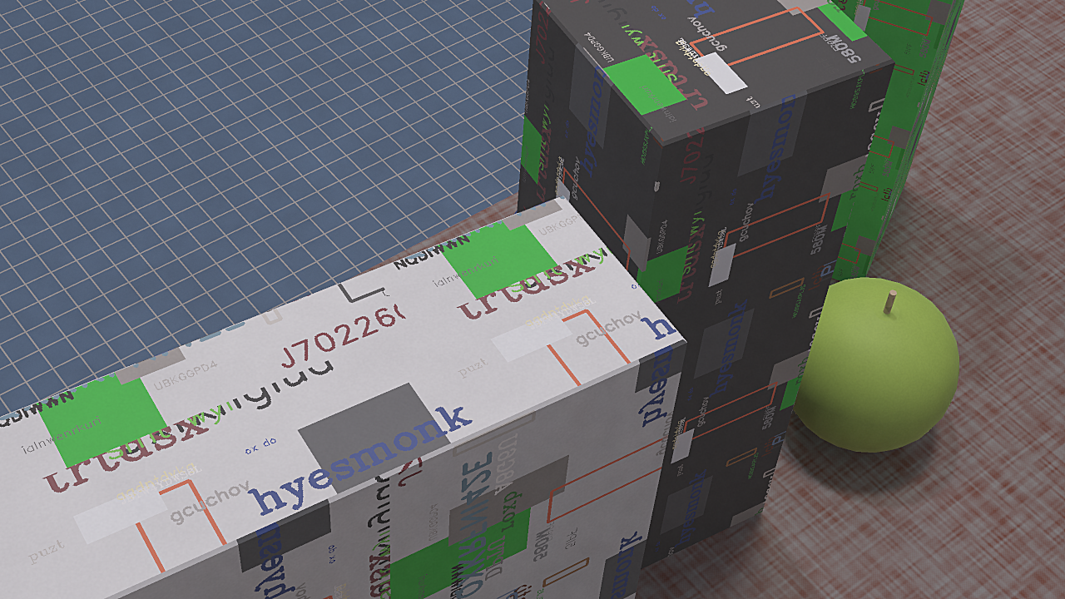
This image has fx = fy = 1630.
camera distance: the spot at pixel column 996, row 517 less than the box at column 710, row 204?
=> No
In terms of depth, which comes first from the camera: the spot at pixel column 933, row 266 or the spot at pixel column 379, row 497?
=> spot at pixel column 379, row 497
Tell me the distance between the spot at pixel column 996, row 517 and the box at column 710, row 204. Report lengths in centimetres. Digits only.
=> 22.9
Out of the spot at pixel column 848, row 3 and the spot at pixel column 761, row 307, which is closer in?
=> spot at pixel column 761, row 307
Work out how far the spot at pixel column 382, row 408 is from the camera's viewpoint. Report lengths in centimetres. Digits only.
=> 35.6
